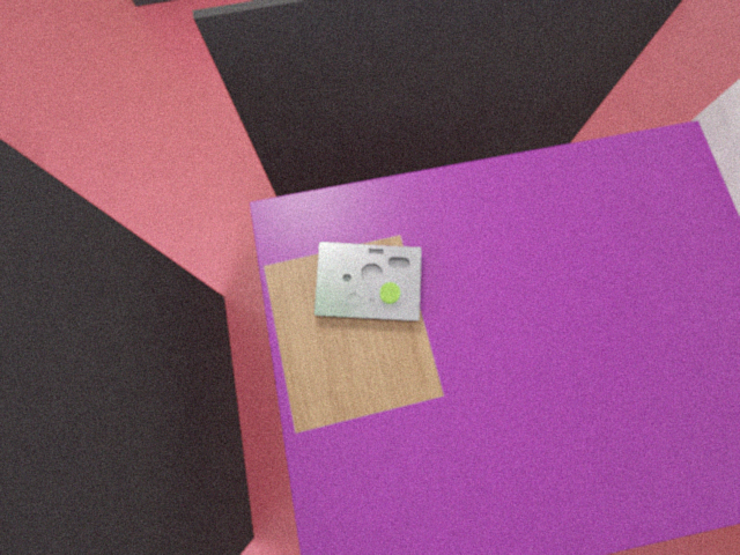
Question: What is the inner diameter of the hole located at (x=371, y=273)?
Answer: 0.046 metres

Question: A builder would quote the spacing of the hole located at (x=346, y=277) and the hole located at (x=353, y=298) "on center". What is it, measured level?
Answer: 0.046 metres

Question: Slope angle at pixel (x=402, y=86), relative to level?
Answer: 90 degrees

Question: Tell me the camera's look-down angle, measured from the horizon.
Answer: 75 degrees

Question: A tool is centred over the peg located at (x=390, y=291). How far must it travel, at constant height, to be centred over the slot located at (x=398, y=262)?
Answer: 0.070 metres

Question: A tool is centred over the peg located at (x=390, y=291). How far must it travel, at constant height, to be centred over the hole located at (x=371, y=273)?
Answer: 0.057 metres

